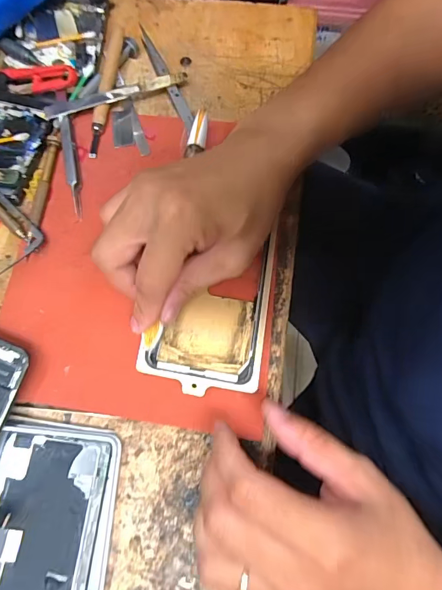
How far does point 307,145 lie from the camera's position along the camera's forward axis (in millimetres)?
259

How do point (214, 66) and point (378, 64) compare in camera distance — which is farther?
point (214, 66)

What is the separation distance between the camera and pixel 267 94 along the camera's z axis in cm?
36.8

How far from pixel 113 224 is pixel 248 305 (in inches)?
4.69

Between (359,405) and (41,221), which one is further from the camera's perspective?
(359,405)

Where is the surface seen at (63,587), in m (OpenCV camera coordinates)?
(-0.094, 0.171, 0.234)

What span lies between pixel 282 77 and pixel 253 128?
0.515ft

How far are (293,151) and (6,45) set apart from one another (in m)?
0.298

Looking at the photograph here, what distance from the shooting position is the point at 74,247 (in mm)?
310

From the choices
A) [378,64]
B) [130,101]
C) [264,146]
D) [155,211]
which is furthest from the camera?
[130,101]

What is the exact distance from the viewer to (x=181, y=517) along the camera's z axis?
26.8 centimetres

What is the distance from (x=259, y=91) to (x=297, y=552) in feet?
1.150

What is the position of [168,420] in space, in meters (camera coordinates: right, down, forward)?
(-0.039, 0.085, 0.280)

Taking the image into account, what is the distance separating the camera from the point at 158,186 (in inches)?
8.81

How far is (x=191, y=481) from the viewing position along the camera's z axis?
275 mm

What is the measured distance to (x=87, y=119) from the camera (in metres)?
0.338

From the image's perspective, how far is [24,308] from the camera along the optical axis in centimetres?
29.1

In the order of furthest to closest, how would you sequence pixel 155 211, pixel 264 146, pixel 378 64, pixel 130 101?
pixel 130 101
pixel 378 64
pixel 264 146
pixel 155 211

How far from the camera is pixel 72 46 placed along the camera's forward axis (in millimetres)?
364

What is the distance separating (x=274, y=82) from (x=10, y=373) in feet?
1.088

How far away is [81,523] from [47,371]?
100mm

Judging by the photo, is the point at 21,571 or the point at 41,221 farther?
the point at 41,221

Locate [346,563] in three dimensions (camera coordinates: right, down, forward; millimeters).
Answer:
(57, 125, 205)
